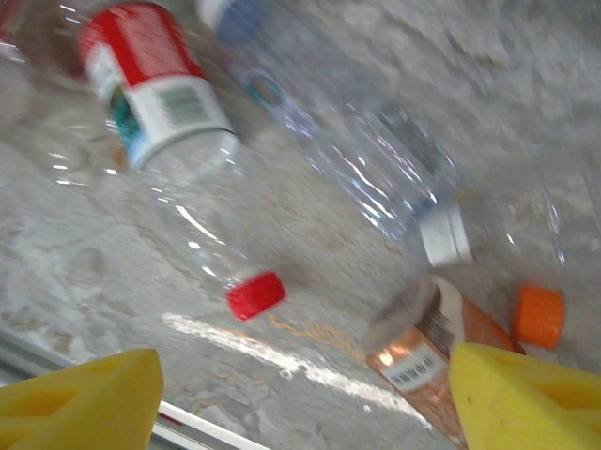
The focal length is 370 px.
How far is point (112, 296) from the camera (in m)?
0.269
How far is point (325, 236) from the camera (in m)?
0.233
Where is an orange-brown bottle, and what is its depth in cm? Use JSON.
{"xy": [423, 352], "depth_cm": 15.5}
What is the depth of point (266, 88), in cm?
24.4
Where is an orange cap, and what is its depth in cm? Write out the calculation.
Location: (538, 318)
Endpoints: (534, 344), (543, 288)
Size in the image = sqrt((543 - 534)^2 + (344 - 288)^2) = 57 px
True size: about 2.8 cm
Depth = focal length * true size / size in the image = 370 * 2.8 / 57 = 18.2 cm
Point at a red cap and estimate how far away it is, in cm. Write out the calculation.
Location: (254, 292)
Endpoints: (230, 308), (282, 282)
Size in the image = sqrt((282 - 230)^2 + (308 - 282)^2) = 58 px
True size: about 3.2 cm
Depth = focal length * true size / size in the image = 370 * 3.2 / 58 = 20.4 cm
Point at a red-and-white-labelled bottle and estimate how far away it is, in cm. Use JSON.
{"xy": [161, 89], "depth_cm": 19.5}
